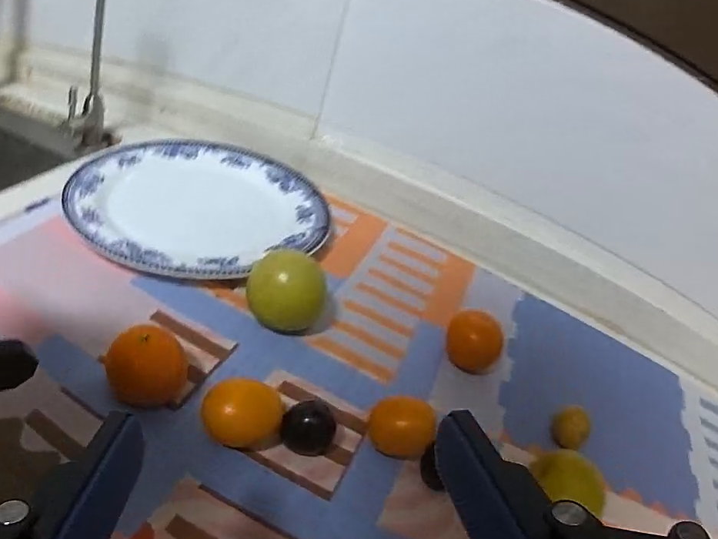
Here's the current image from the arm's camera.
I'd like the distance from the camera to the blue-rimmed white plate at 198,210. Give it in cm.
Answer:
About 37.8 cm.
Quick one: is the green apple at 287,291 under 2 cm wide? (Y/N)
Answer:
N.
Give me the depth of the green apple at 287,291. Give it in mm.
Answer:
It's about 270 mm away.
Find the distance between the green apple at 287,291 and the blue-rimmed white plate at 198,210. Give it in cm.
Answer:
About 14.5 cm.
